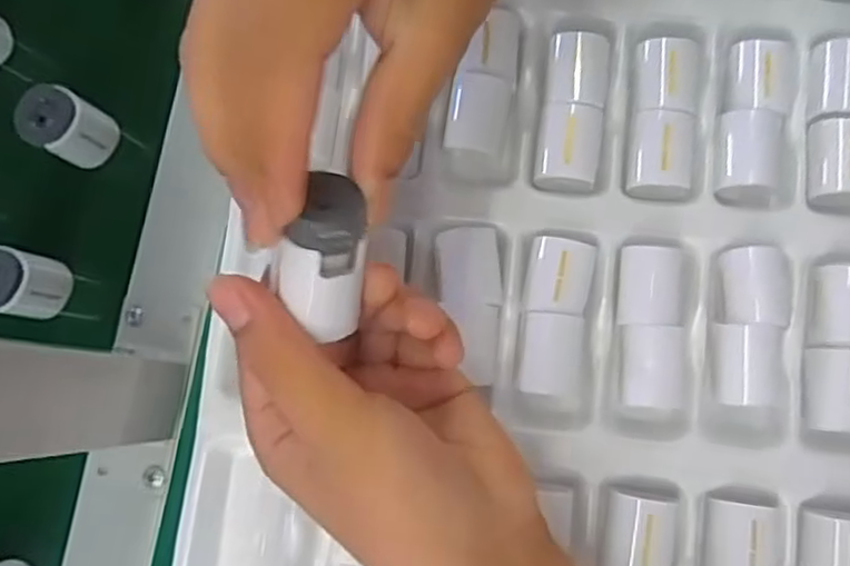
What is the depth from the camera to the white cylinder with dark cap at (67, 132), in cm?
35.8
